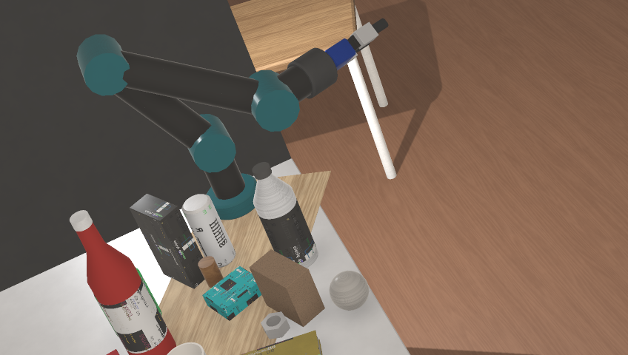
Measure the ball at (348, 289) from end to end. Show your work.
True size ≈ 6.2 cm
Edges: (348, 271), (348, 310)
Size in pixels = 310 - 271 = 39 px
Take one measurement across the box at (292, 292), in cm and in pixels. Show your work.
True size ≈ 12.8 cm
Edges: (262, 257), (313, 317)
Size in pixels = √((313 - 262)² + (317 - 257)²) = 79 px
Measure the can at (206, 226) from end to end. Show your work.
True size ≈ 14.0 cm
Edges: (192, 196), (225, 265)
Size in pixels = √((225 - 192)² + (265 - 196)²) = 76 px
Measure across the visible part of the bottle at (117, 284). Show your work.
True size ≈ 7.4 cm
Edges: (95, 297), (137, 274)
Size in pixels = √((137 - 95)² + (297 - 274)²) = 48 px
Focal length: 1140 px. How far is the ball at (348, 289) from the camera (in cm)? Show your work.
Depth = focal length × true size / size in pixels = 1140 × 6.2 / 39 = 181.2 cm
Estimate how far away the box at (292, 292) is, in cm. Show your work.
Depth = focal length × true size / size in pixels = 1140 × 12.8 / 79 = 184.7 cm
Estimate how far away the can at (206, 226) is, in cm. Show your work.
Depth = focal length × true size / size in pixels = 1140 × 14.0 / 76 = 210.0 cm
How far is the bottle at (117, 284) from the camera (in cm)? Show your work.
Depth = focal length × true size / size in pixels = 1140 × 7.4 / 48 = 175.8 cm
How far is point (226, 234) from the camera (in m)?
2.006
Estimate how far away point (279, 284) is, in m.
1.788
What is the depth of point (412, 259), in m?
2.914
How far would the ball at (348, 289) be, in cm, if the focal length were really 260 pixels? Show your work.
Depth = focal length × true size / size in pixels = 260 × 6.2 / 39 = 41.3 cm
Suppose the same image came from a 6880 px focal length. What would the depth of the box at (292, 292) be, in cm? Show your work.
Depth = focal length × true size / size in pixels = 6880 × 12.8 / 79 = 1114.7 cm
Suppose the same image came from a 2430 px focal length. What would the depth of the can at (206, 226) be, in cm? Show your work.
Depth = focal length × true size / size in pixels = 2430 × 14.0 / 76 = 447.6 cm
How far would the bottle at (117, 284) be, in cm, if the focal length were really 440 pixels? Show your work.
Depth = focal length × true size / size in pixels = 440 × 7.4 / 48 = 67.8 cm
